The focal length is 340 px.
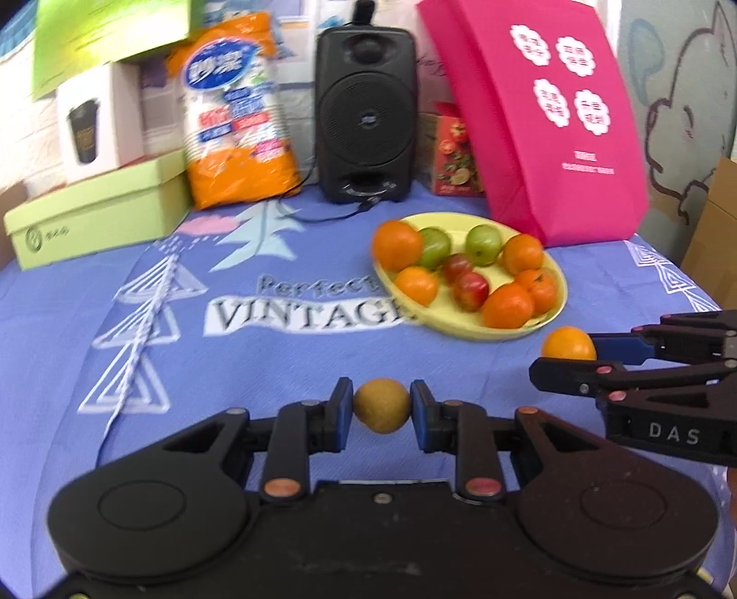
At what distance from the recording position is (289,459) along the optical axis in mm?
70

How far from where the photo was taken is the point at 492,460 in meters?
0.069

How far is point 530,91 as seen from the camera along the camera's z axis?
0.338 metres

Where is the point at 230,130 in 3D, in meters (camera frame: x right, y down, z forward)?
(-0.189, -0.218, 0.364)

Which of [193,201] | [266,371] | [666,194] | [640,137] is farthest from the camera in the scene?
[666,194]

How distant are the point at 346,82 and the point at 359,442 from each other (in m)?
0.367

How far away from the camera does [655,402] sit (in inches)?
3.50

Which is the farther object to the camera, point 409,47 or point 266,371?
point 409,47

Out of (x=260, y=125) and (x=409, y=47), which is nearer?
(x=409, y=47)

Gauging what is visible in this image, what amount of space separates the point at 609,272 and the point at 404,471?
0.335 m

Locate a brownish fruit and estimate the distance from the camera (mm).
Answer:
[381,406], 135 mm

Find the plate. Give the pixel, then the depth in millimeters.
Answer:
(461, 323), 245 millimeters

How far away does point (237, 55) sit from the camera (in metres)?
0.324

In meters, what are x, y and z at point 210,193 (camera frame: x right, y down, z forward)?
(-0.217, -0.141, 0.386)

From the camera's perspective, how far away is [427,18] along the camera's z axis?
368 mm

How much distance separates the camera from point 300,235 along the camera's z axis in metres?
0.353

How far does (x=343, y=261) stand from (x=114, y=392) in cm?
23.1

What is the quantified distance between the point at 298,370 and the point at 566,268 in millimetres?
299

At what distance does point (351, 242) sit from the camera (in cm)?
35.0
